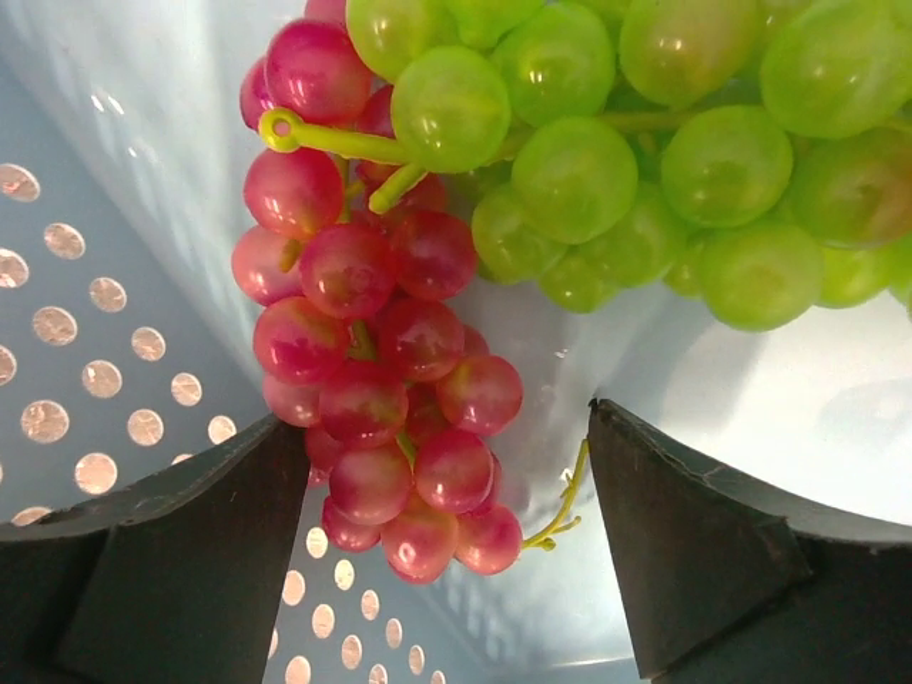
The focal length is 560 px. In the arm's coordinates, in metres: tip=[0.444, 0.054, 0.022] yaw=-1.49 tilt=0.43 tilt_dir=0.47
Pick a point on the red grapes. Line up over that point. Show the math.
Red grapes: pixel (371, 342)
Where the gripper would land: (449, 406)
Error right in the image ~ -0.011 m
Error up in the image ~ 0.033 m
Image right, in the arm's axes = (cos(yaw), sin(yaw)) = (cos(-1.49), sin(-1.49)) = (0.081, -0.997)
Image up, in the arm's axes = (-sin(yaw), cos(yaw)) = (0.997, 0.081)
Move = error right * image right + error up * image up = -0.011 * (0.081, -0.997) + 0.033 * (0.997, 0.081) = (0.032, 0.014) m
Target = tip + move = (0.444, 0.054) + (0.032, 0.014) = (0.476, 0.068) m
Distance to move = sqrt(0.032**2 + 0.014**2) = 0.035 m
Lined up before the move (within 0.02 m)? 0.035 >= 0.02, so no
